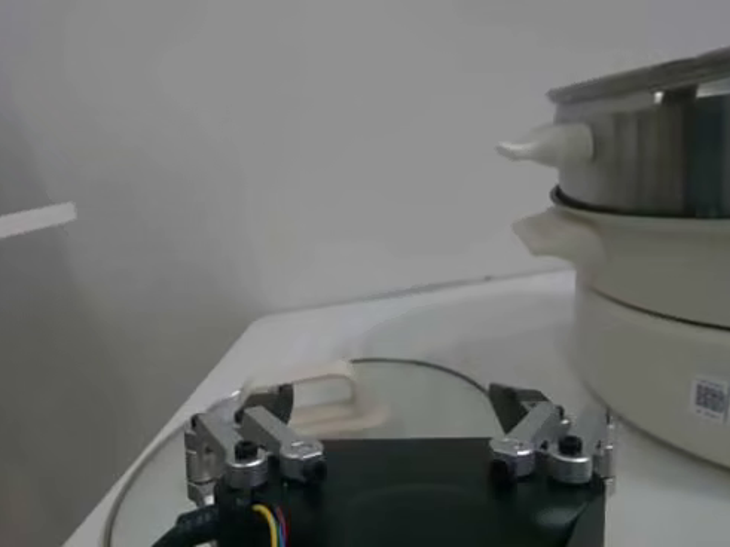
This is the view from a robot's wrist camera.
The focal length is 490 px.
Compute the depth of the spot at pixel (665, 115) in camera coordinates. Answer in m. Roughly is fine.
approx. 0.23 m

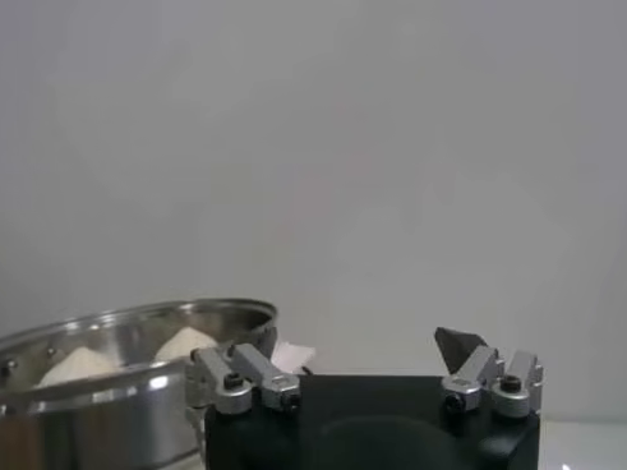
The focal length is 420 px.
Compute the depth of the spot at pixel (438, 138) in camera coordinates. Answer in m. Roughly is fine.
approx. 0.52 m

